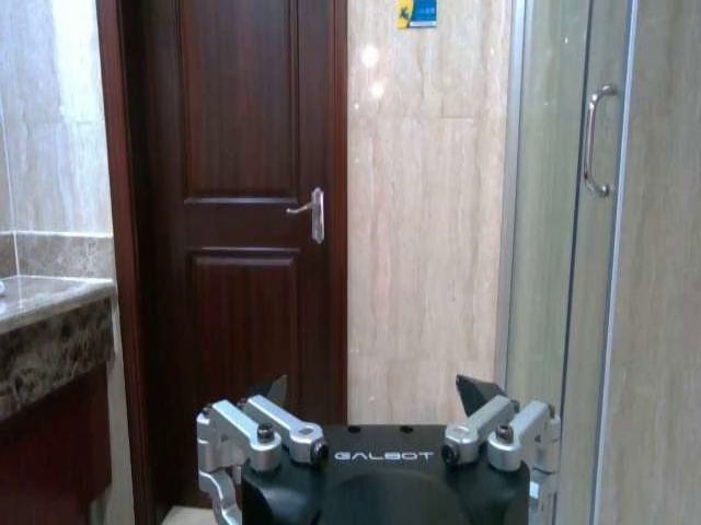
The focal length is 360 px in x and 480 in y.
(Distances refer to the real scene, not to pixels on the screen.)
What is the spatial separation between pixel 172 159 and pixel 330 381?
0.85 m

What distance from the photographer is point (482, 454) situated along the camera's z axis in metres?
0.14

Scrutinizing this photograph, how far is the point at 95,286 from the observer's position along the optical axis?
1.21 metres

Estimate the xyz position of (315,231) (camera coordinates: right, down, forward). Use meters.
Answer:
(-0.148, -0.101, 1.320)

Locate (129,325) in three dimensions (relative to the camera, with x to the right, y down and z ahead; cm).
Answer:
(-82.2, 15.7, 129.2)

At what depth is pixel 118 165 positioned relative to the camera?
1.22 metres

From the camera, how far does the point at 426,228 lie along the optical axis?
1.20 m

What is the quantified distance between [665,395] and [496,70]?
0.97 meters

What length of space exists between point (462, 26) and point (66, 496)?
176.2 cm

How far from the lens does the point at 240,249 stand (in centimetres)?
135.7

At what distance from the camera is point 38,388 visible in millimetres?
1027

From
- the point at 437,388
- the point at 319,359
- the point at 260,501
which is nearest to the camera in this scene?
the point at 260,501

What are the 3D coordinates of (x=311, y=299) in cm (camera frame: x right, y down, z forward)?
(-16.9, 8.8, 135.9)

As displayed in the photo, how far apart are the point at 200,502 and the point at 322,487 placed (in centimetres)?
163.4

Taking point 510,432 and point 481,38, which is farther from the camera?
point 481,38

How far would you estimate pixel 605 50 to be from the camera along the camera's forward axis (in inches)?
28.85

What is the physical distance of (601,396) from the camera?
0.74 meters

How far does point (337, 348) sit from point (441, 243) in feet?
1.46

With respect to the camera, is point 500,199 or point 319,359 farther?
point 319,359

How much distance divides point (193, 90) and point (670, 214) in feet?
5.33

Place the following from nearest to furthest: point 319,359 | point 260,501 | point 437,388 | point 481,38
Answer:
point 260,501 → point 481,38 → point 437,388 → point 319,359

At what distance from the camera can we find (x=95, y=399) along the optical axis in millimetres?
1287
